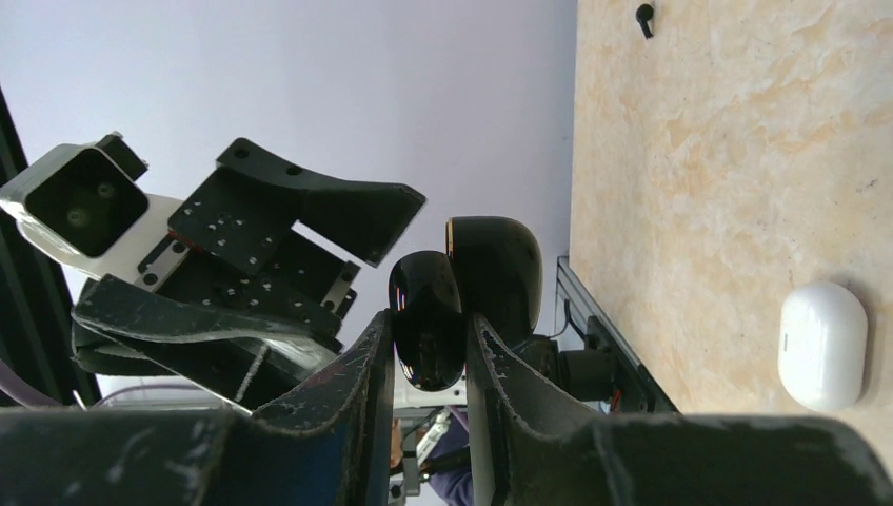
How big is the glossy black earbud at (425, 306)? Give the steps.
True size ~ 4.0 cm
Endpoints: (420, 252), (434, 391)
Size in pixels = sqrt((434 - 420)**2 + (391 - 252)**2) = 140 px
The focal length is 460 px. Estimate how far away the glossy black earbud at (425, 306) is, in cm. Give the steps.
Depth = focal length * true size / size in pixels = 460 * 4.0 / 140 = 13.1 cm
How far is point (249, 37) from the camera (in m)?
0.706
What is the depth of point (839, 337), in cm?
21.6
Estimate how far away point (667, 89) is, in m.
0.405
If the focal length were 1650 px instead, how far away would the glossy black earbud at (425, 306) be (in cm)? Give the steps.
Depth = focal length * true size / size in pixels = 1650 * 4.0 / 140 = 47.1 cm
